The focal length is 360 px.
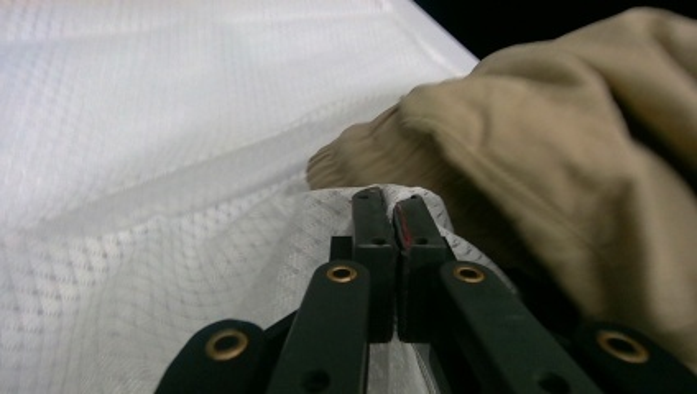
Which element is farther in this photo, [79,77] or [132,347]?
[79,77]

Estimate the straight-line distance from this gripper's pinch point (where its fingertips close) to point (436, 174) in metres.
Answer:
0.04

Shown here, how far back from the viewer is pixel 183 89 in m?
0.21

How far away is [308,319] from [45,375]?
0.418 feet

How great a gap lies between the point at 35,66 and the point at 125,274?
0.13 m

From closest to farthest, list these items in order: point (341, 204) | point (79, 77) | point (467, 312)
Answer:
1. point (467, 312)
2. point (341, 204)
3. point (79, 77)

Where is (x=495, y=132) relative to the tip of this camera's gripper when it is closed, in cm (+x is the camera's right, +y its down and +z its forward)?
(4.6, -3.1, 2.2)

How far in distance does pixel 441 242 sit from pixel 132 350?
125 millimetres

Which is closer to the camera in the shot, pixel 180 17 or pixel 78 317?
pixel 78 317

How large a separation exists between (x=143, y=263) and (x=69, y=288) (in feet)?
0.09

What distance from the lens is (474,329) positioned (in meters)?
0.06

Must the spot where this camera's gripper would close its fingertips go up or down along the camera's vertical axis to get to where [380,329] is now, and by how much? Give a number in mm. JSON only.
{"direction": "down", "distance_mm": 23}

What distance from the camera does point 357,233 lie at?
8.7 centimetres

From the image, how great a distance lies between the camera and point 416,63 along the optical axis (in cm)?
32.5

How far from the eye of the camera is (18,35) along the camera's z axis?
19.4 centimetres

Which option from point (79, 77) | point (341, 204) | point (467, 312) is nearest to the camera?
point (467, 312)

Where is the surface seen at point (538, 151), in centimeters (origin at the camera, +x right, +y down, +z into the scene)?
(7.0, -1.6, 13.0)

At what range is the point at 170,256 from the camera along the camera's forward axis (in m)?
0.16

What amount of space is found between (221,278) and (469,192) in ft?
0.38

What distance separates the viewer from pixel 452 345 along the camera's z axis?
0.07 metres

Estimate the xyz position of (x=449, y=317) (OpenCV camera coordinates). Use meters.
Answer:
(0.019, 0.023, 0.067)

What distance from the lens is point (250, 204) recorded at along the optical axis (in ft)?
0.62

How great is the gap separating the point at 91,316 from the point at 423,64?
30.6cm

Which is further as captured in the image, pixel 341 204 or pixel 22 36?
pixel 22 36

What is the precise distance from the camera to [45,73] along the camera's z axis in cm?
18.8

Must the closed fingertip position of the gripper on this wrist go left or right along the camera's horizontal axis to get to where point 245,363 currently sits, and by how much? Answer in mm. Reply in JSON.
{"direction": "left", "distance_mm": 26}

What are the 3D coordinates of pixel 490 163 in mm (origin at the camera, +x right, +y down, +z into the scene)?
(53, -12, 132)
